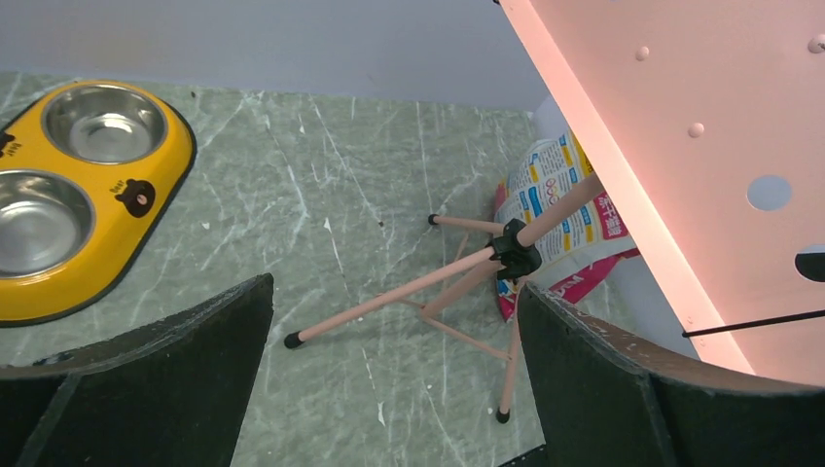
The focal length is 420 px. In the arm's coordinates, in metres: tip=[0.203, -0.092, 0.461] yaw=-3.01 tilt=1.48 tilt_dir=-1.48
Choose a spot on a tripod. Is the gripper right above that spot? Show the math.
Tripod: pixel (516, 255)
Going straight down, the gripper lands at: (246, 439)
Gap right in the image: about 0.209 m
Gap up in the image: about 0.160 m
Image right, in the arm's axes = (cos(yaw), sin(yaw)) = (cos(-3.01), sin(-3.01)) = (-0.991, -0.131)
Image up, in the arm's axes = (-sin(yaw), cos(yaw)) = (0.131, -0.991)
Move = gap right * image right + gap up * image up = 0.209 * (-0.991, -0.131) + 0.160 * (0.131, -0.991) = (-0.186, -0.186) m
Target = tip + move = (0.203, -0.092) + (-0.186, -0.186) = (0.017, -0.278) m
Length of the move = sqrt((-0.186)^2 + (-0.186)^2) = 0.263 m
Lined up (within 0.02 m)? 0.263 >= 0.02, so no
